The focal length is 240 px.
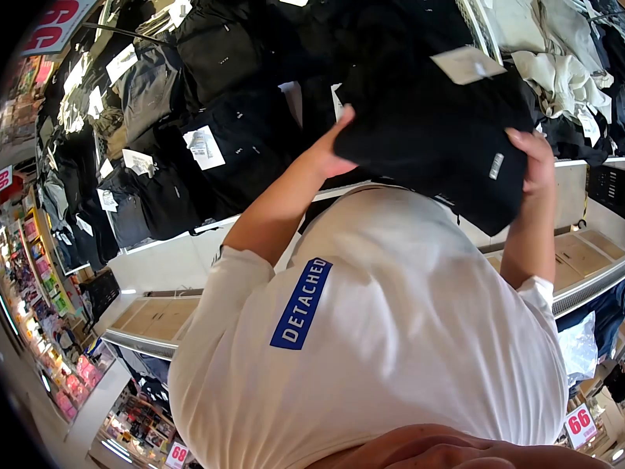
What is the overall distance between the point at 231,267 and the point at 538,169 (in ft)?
1.462

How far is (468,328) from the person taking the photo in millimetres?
196

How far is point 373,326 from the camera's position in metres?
0.210

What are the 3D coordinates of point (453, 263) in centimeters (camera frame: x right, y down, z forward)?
(17.9, 3.9, 27.0)

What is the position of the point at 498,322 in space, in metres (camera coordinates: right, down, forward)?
(0.197, 0.098, 0.189)

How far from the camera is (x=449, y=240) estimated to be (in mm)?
299

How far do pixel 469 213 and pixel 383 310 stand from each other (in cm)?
19.4

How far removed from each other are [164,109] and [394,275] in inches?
27.86

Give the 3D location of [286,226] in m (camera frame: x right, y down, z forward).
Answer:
(-0.045, -0.013, 0.414)

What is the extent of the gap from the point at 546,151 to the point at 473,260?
7.11 inches

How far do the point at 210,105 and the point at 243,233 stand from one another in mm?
354

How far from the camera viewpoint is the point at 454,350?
0.181 metres

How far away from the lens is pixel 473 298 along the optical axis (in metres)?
0.223

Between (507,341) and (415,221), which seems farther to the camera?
(415,221)

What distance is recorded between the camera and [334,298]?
0.765ft

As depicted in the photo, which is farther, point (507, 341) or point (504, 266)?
point (504, 266)

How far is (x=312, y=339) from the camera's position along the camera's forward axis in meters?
0.197

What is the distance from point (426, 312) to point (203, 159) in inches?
24.20

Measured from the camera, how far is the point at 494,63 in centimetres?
19.1

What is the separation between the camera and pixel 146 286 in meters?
2.086
